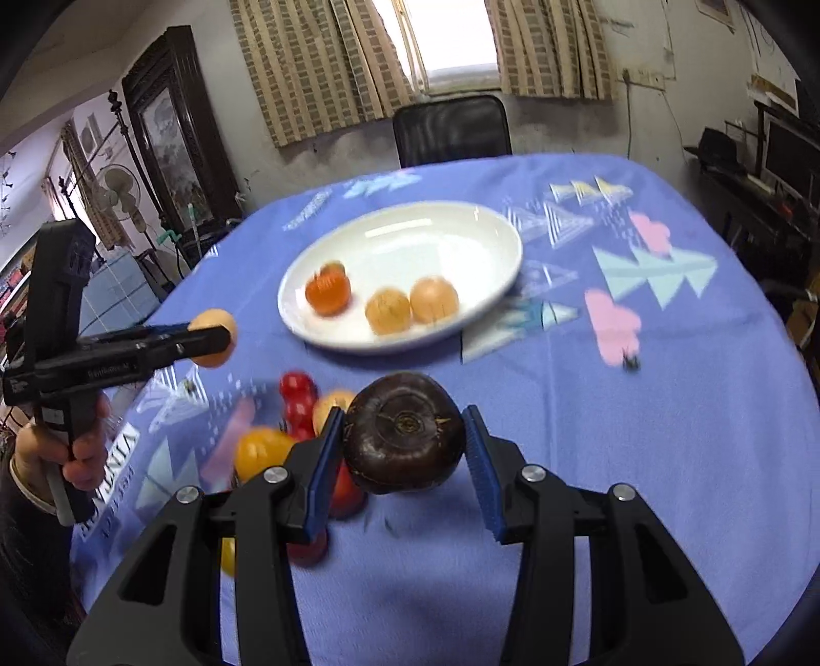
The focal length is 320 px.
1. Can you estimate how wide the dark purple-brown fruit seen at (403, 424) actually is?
44mm.
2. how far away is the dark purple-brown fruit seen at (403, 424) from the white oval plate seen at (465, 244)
282mm.
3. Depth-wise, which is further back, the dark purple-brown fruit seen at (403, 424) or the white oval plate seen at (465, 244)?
The white oval plate.
